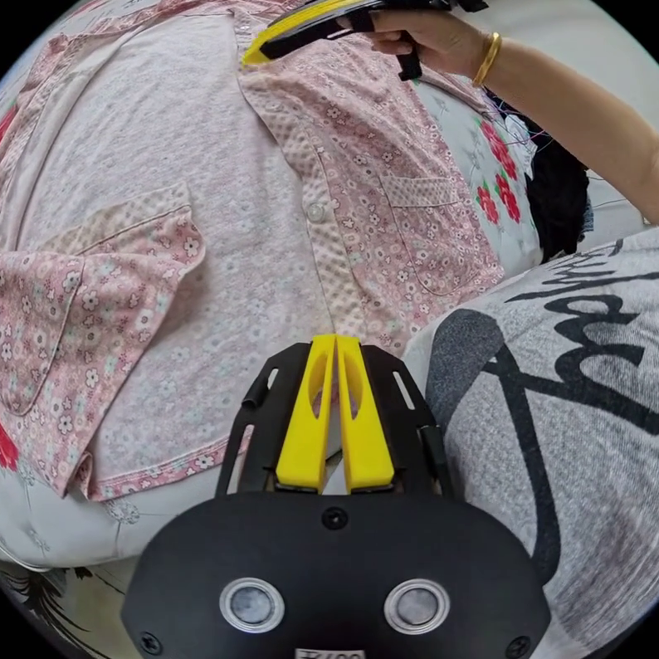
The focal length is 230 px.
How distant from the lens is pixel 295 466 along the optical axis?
6.2 cm

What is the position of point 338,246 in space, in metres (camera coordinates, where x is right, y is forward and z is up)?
(0.006, 0.174, 0.064)

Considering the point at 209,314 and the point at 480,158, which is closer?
the point at 209,314

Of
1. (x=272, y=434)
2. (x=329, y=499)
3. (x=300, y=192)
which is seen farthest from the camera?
(x=300, y=192)

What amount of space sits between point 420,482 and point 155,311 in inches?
6.18

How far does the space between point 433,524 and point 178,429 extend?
0.154m

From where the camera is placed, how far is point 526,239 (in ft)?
1.315

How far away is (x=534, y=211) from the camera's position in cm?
45.9

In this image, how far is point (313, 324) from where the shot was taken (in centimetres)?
16.9

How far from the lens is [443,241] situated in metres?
0.232

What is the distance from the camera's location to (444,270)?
0.227 m

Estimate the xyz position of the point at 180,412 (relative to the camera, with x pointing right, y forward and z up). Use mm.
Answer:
(-98, 130, -53)

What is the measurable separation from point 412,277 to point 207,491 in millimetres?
247

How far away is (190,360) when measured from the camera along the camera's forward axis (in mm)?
135

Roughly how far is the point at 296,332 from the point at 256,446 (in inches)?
4.09

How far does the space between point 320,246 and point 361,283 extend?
0.138 ft

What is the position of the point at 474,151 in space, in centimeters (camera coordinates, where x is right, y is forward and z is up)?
(26.8, 31.5, 34.1)

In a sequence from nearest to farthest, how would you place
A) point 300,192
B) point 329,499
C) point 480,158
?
point 329,499
point 300,192
point 480,158

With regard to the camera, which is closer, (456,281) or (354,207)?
(354,207)

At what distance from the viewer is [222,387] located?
14.2cm

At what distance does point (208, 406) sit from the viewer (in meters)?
0.137

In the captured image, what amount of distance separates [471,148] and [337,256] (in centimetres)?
41.2

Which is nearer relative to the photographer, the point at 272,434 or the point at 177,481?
the point at 272,434
